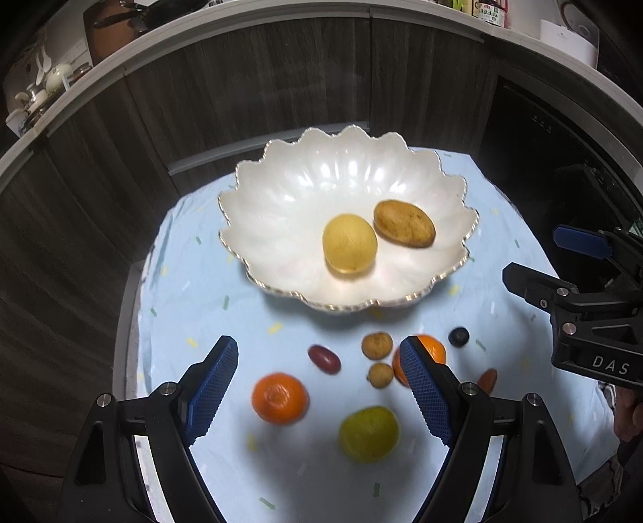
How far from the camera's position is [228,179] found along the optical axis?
1.238 ft

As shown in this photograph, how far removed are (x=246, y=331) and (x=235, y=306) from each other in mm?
32

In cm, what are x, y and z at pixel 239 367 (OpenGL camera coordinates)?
(-7.6, -9.0, -21.6)

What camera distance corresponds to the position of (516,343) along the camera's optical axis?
7.86 inches

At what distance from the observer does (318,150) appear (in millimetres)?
329

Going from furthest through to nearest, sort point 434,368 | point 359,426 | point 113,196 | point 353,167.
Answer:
point 113,196 > point 353,167 > point 359,426 > point 434,368

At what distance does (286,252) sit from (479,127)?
30.78 inches

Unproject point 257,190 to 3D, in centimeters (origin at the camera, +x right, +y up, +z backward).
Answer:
(-7.8, 10.7, -29.7)

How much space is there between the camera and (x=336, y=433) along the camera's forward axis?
181 mm

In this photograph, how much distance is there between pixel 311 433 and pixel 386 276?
171mm

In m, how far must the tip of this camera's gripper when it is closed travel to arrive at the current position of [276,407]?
0.085

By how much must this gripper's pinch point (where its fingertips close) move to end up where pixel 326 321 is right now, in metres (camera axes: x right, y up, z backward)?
(0.008, -0.011, -0.108)

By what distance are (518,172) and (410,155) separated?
52.8 cm

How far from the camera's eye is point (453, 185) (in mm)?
256

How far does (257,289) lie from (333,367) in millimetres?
117

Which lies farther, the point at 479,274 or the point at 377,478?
the point at 479,274

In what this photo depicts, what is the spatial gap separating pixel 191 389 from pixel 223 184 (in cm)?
36.9

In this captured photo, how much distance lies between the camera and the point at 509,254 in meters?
0.258

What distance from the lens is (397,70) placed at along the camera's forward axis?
1.461 feet

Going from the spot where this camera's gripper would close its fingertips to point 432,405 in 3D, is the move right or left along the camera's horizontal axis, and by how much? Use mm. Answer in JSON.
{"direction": "right", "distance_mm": 42}

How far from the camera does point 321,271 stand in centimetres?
26.4

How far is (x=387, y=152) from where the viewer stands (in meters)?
0.315

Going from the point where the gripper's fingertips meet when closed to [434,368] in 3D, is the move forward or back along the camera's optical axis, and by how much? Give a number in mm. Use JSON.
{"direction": "back", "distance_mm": 46}

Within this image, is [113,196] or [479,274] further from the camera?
[113,196]

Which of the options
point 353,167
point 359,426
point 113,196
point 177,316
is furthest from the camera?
point 113,196

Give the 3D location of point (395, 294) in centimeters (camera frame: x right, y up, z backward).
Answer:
(7.4, -1.9, -22.9)
